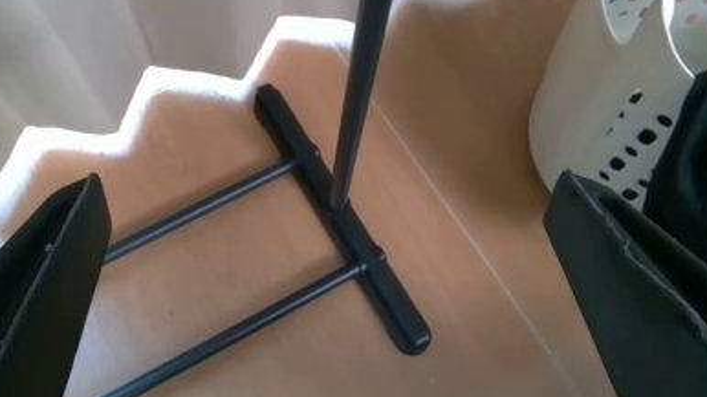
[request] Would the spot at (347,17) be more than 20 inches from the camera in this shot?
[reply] yep
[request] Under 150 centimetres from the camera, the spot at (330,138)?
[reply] yep
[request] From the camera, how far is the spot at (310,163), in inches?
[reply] 30.6 inches
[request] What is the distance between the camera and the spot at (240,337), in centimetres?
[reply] 69.1 centimetres
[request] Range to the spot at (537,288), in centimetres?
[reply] 76.7 centimetres
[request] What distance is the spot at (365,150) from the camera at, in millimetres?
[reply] 825 millimetres
